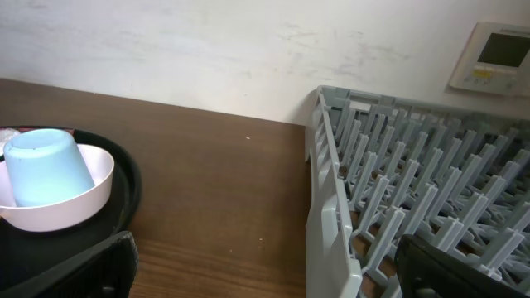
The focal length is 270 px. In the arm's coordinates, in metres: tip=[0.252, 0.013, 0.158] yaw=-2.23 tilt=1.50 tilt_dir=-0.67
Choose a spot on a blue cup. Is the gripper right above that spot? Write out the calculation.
Blue cup: at (50, 178)
Where the gripper would land: below the picture
Error right in the picture ≈ -0.196 m
Error up in the picture ≈ 0.145 m
Picture right, in the arm's axes = (cos(yaw), sin(yaw)) = (cos(-2.23), sin(-2.23)) = (-0.612, -0.790)
Picture up, in the arm's axes = (-sin(yaw), cos(yaw)) = (0.790, -0.612)
Move = error right × picture right + error up × picture up = -0.196 × (-0.612, -0.790) + 0.145 × (0.790, -0.612) = (0.235, 0.066) m
Goal = tip + move = (0.252, 0.013) + (0.235, 0.066) = (0.487, 0.079) m
Length of the move = √(0.235² + 0.066²) = 0.244 m
Lined up (within 0.02 m)? 0.244 ≥ 0.02, so no
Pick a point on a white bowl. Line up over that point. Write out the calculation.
White bowl: at (54, 216)
Where the gripper would land: below the picture
Error right in the picture ≈ -0.192 m
Error up in the picture ≈ 0.130 m
Picture right, in the arm's axes = (cos(yaw), sin(yaw)) = (cos(-2.23), sin(-2.23)) = (-0.612, -0.790)
Picture up, in the arm's axes = (-sin(yaw), cos(yaw)) = (0.790, -0.612)
Move = error right × picture right + error up × picture up = -0.192 × (-0.612, -0.790) + 0.130 × (0.790, -0.612) = (0.220, 0.072) m
Goal = tip + move = (0.252, 0.013) + (0.220, 0.072) = (0.472, 0.085) m
Length of the move = √(0.220² + 0.072²) = 0.231 m
Lined up before moving (within 0.02 m)? 0.231 ≥ 0.02, so no
